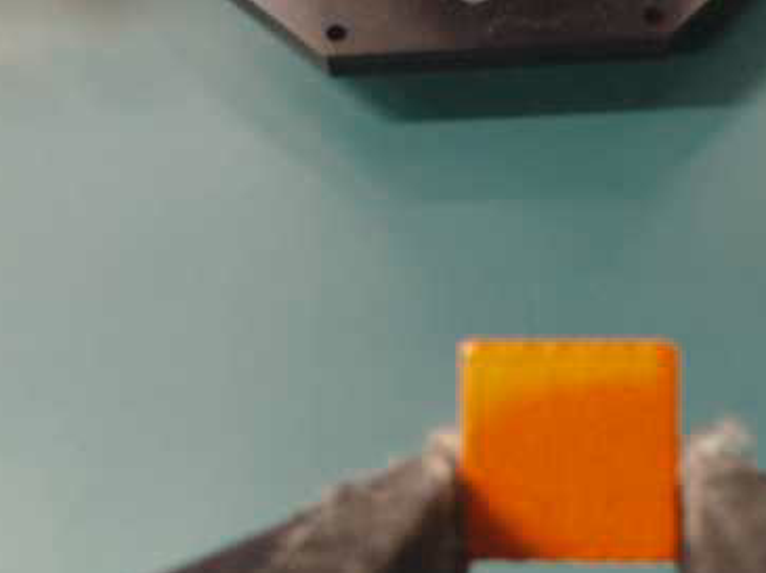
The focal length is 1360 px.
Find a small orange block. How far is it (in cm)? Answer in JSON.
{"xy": [567, 450], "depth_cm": 14.4}
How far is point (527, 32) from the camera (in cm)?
29.8
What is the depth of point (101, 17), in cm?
34.2
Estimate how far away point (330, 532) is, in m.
0.112
